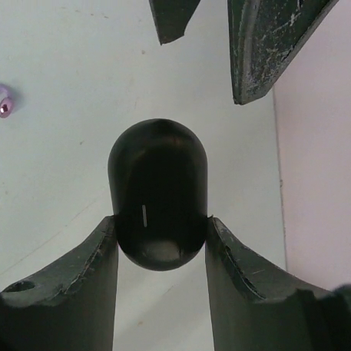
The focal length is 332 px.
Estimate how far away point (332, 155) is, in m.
0.565
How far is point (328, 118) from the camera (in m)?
0.538
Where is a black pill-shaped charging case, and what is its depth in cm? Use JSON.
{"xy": [159, 184], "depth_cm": 12.4}
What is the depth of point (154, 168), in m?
0.122
